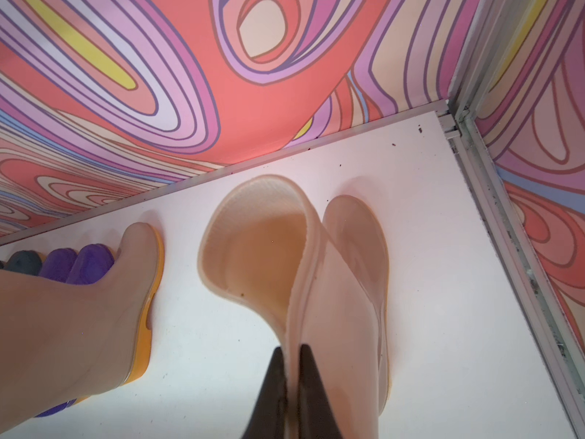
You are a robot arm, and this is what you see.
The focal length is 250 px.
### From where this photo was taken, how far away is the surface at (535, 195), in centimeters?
30.4 centimeters.

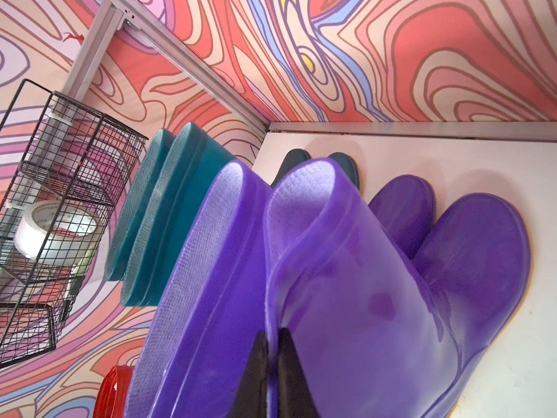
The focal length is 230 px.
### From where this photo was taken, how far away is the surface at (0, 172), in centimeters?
38.2 centimeters.

